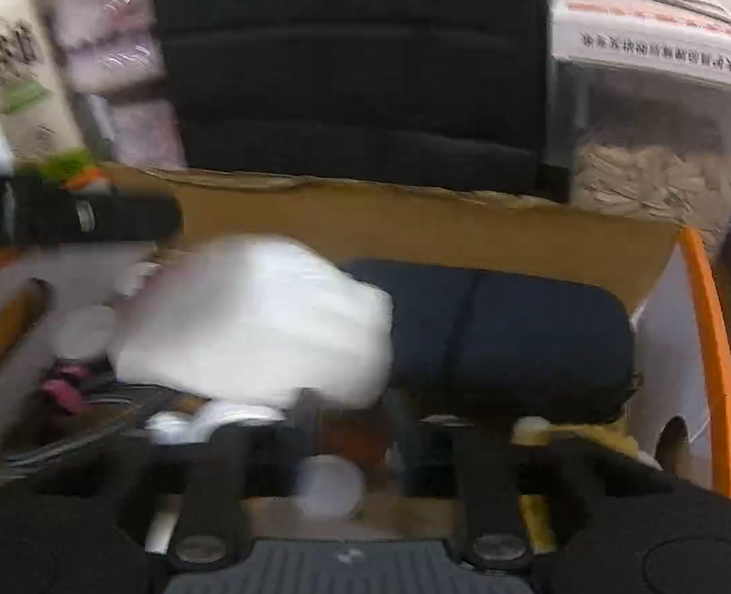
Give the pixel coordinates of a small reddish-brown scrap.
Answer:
(347, 433)

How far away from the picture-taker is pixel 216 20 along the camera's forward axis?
0.907 feet

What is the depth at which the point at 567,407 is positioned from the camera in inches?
6.79

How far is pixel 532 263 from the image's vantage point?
8.61 inches

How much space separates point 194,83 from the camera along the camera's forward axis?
12.39 inches

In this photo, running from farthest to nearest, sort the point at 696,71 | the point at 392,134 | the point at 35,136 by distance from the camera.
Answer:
the point at 35,136 → the point at 392,134 → the point at 696,71

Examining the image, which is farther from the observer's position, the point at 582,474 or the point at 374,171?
the point at 374,171

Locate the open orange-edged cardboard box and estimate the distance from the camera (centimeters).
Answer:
[716,365], 13.2 centimeters

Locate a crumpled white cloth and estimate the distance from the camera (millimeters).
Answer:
(258, 317), 191 millimeters

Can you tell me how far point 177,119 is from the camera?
1.124 ft

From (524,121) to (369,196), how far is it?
94 millimetres

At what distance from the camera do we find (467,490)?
7.2cm

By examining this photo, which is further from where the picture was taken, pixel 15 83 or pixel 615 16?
pixel 15 83

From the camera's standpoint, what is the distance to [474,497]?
70mm

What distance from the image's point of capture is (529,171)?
0.862 ft

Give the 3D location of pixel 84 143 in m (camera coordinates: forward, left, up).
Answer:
(0.377, 0.242, 0.130)

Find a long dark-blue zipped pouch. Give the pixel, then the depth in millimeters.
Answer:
(498, 332), 194 millimeters

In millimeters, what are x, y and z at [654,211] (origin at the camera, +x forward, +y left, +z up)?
(240, -156, 44)

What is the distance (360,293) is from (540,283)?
0.078m

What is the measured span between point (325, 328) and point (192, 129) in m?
0.232

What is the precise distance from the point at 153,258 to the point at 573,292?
0.243m
